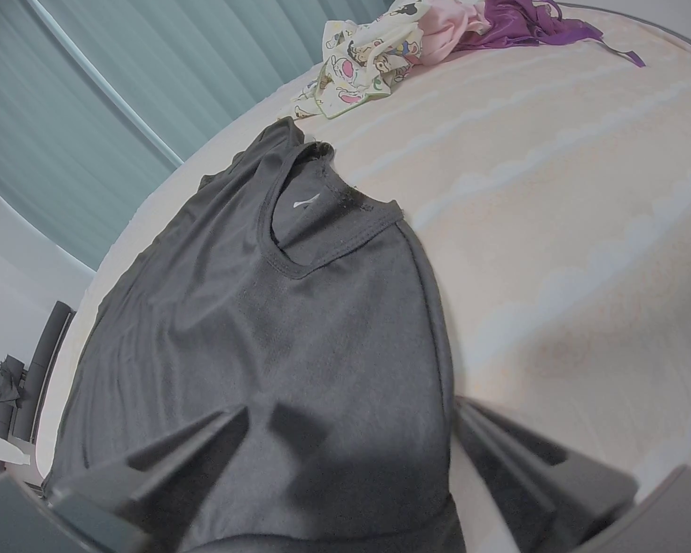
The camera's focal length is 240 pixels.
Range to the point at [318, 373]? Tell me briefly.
In this image, the depth of the point at [318, 373] is roughly 0.101 m.
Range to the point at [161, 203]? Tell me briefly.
In this image, the depth of the point at [161, 203] is roughly 0.662 m.
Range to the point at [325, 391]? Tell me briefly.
In this image, the depth of the point at [325, 391] is roughly 0.094 m.
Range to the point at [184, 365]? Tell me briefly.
In this image, the depth of the point at [184, 365] is roughly 0.145 m.
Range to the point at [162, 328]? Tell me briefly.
In this image, the depth of the point at [162, 328] is roughly 0.188 m.
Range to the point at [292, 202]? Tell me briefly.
In this image, the depth of the point at [292, 202] is roughly 0.192 m.
